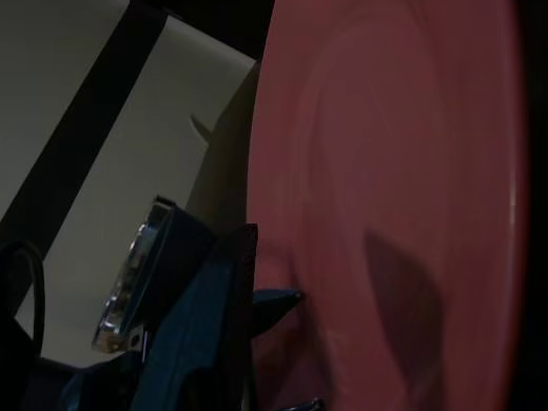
Find which of the spot at (306, 232) and the spot at (354, 290) lies farther from the camera. Reply in plain English.
=> That's the spot at (306, 232).
Which one's further back, the spot at (284, 317) or the spot at (387, 211)? Reply in plain English.
=> The spot at (284, 317) is the farther one.
Depth of the spot at (165, 335) from the viewer? A rough figure will do. Reply in plain English.
=> Close to 8 centimetres.
